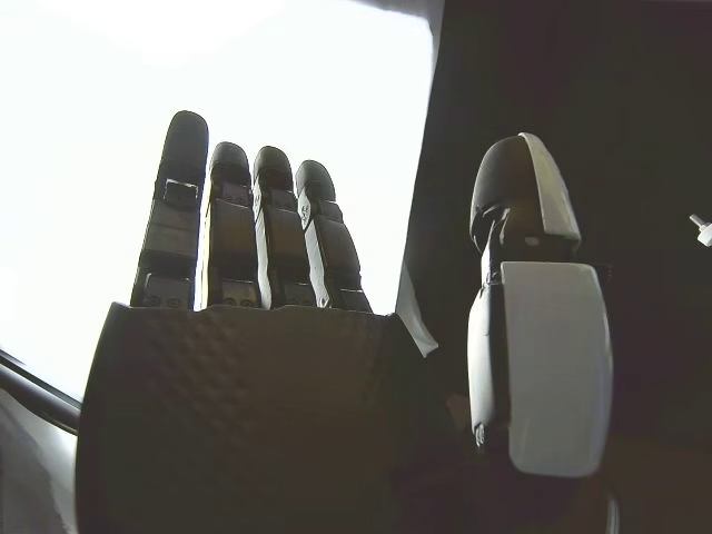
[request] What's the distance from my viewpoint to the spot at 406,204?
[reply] 53.7 cm
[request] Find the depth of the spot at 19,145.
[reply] 25.9 cm
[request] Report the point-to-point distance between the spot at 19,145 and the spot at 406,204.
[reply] 43.9 cm
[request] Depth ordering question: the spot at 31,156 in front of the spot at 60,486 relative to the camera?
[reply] yes
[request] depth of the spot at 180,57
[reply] 31.0 cm
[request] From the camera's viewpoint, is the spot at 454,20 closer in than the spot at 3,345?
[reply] no
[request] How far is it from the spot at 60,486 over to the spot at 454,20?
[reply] 77.2 cm
